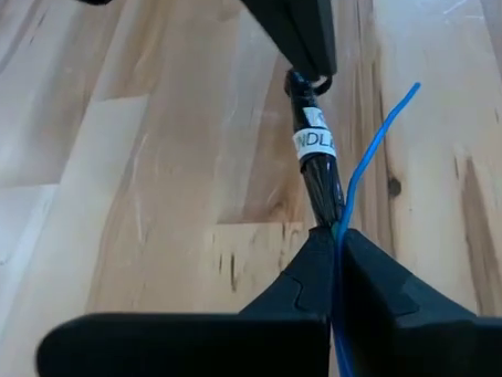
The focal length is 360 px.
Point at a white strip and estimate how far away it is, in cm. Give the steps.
Position in the image: (313, 139)
Edges: (296, 144), (333, 141)
Apparent size = sqrt((333 - 296)^2 + (144 - 141)^2) = 37 px
Physical size ≈ 1.2 cm
Depth = focal length * physical size / apparent size = 360 * 1.2 / 37 = 11.7 cm
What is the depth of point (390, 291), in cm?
6.7
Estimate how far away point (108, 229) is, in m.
0.169
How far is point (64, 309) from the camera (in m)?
0.155
